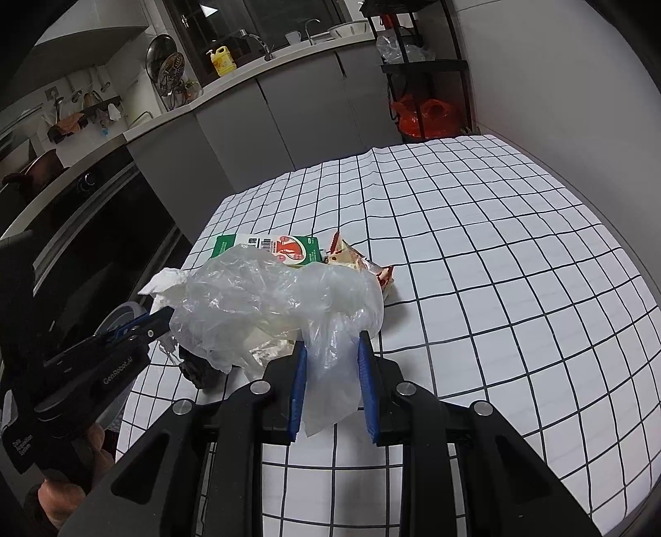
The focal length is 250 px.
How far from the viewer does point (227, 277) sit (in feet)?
0.416

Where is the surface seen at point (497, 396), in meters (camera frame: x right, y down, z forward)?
(0.122, 0.085, 0.144)

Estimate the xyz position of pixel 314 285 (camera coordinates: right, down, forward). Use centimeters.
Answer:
(-0.9, 0.2, 13.1)

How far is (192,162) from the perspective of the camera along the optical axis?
88.7cm

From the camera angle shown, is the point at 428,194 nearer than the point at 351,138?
Yes

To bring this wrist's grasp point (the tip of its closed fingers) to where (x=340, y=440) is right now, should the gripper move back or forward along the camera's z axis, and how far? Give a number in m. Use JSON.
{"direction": "forward", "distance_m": 0.033}

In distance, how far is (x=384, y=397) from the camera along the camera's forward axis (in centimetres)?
7.5

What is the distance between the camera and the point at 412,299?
22.8 cm

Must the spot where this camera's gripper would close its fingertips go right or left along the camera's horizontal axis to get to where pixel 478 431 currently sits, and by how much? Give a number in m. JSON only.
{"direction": "right", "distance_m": 0.041}

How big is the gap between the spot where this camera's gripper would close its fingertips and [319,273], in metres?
0.042

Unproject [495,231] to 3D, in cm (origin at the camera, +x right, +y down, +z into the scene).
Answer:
(19.0, -5.9, 24.8)

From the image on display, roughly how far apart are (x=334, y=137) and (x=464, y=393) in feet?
3.720

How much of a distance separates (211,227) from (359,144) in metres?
0.836

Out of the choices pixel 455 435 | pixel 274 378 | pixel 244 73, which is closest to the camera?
pixel 455 435

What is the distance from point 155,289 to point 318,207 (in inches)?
11.12

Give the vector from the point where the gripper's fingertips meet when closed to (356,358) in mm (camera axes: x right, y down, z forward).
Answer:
(12, 3, -2)

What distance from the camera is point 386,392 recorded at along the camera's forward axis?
7.7cm

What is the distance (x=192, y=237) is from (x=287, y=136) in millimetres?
615

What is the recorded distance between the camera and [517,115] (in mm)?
387

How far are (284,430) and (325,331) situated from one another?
6.6cm

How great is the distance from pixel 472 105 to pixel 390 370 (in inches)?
34.08

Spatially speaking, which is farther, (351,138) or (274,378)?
(351,138)

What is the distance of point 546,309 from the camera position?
16.8 centimetres

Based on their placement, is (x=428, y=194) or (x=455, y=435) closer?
(x=455, y=435)

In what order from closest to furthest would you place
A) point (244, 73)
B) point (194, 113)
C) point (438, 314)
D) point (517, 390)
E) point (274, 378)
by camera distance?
point (274, 378) < point (517, 390) < point (438, 314) < point (244, 73) < point (194, 113)

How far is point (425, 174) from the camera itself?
37.1 cm

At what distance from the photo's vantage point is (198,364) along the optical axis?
20.6cm
